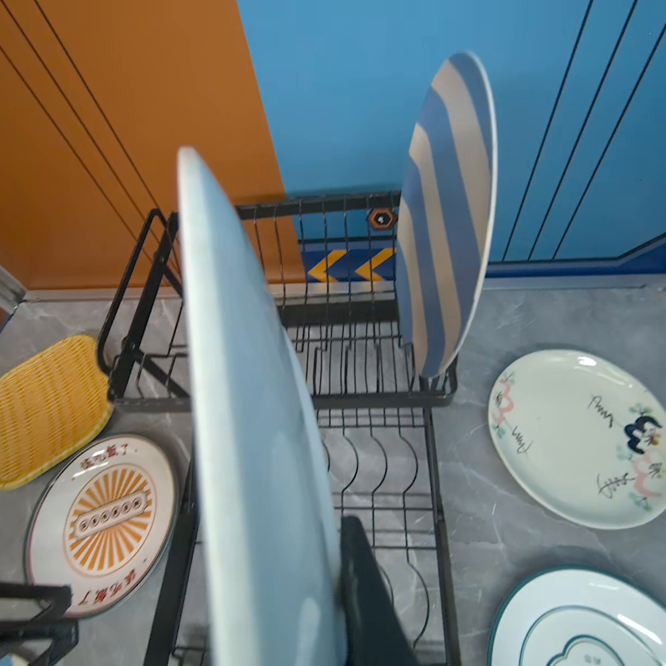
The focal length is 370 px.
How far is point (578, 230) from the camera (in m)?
0.533
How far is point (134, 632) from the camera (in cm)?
42.0
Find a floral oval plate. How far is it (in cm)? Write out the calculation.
Position in the image: (585, 437)
Endpoints: (529, 495), (641, 383)
Apparent span = √((641 - 529)² + (495 - 383)²) = 158 px
Real span ≈ 19.5 cm
Distance = focal length · real span / apparent span = 370 · 19.5 / 158 = 45.7 cm
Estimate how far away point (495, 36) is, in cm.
36.1
